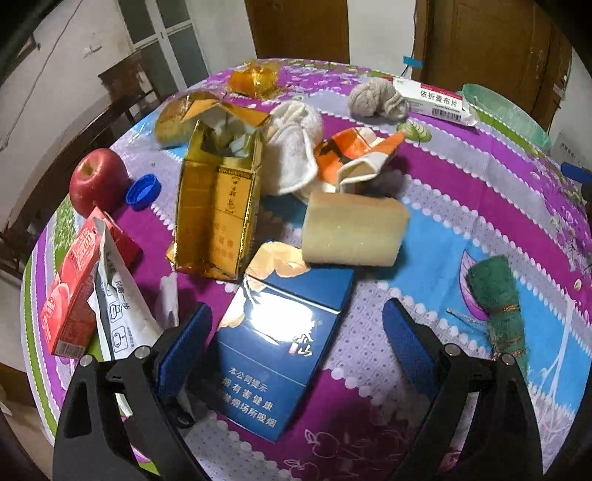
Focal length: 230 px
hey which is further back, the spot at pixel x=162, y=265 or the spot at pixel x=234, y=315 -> spot at pixel x=162, y=265
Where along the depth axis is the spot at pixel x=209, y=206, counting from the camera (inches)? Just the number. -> 4.6
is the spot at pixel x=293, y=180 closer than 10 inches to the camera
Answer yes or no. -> yes
